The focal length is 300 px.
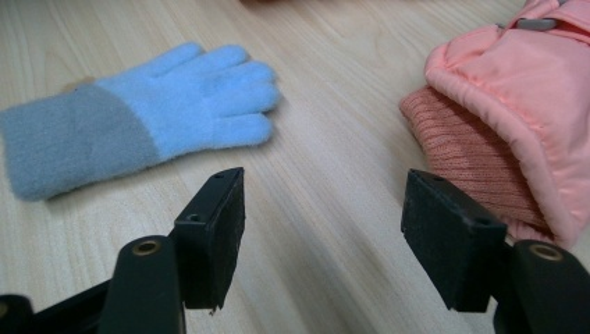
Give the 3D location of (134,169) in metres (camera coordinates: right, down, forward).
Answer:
(-0.076, 0.001, 0.144)

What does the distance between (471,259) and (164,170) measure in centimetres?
13.5

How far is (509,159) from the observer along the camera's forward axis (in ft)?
0.357

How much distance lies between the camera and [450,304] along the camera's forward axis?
70mm

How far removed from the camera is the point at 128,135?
0.143 meters

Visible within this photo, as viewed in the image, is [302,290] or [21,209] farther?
[21,209]

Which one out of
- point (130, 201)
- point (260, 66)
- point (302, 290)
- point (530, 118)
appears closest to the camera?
point (530, 118)

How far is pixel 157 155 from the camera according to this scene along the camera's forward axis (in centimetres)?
14.3

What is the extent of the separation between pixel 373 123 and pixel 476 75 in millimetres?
54

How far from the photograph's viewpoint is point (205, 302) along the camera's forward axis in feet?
0.224

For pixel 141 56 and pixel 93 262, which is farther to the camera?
pixel 141 56

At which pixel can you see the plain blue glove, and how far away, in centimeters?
(152, 110), 15.1 centimeters

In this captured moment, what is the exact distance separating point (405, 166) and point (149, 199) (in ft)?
0.406

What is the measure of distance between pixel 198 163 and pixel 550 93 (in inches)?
5.71

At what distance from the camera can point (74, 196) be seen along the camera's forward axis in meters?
0.146

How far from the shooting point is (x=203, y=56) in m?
0.174

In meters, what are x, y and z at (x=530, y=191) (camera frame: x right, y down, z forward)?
(0.082, 0.008, 0.104)

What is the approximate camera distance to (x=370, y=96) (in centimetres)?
16.6
